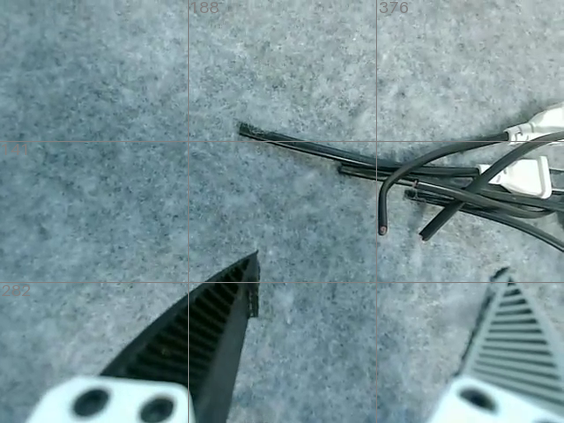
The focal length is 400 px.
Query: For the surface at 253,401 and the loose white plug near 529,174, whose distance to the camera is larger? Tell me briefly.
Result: The loose white plug near 529,174.
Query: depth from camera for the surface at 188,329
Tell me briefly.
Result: Depth: 3.9 in.
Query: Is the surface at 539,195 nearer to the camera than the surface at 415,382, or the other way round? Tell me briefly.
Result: The surface at 415,382 is closest.
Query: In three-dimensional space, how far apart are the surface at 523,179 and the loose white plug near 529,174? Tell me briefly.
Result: That's roughly 0.2 in.
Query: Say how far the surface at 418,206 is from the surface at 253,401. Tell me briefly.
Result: Close to 4.8 in.
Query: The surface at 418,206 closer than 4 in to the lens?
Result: No
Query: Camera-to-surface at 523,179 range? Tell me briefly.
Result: The camera is 7.9 in from the surface at 523,179.
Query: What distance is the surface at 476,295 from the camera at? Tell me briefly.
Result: Looks like 7.2 in.
